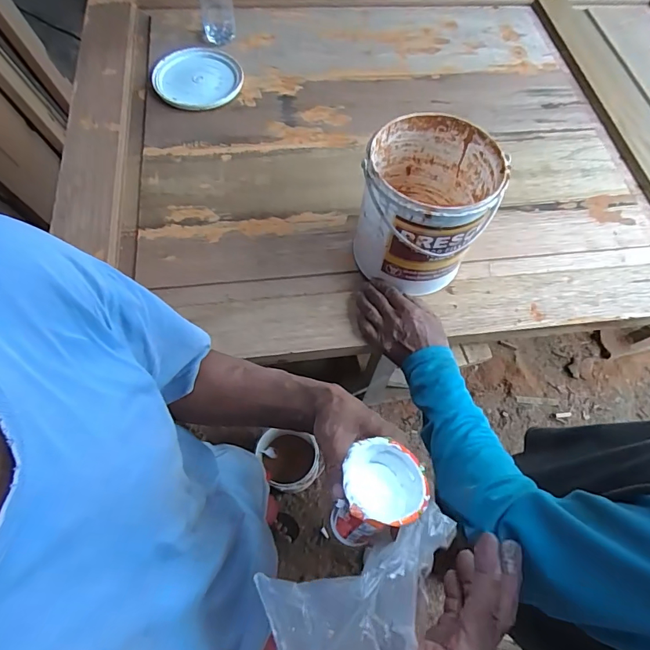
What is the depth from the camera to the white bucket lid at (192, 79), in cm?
86.4
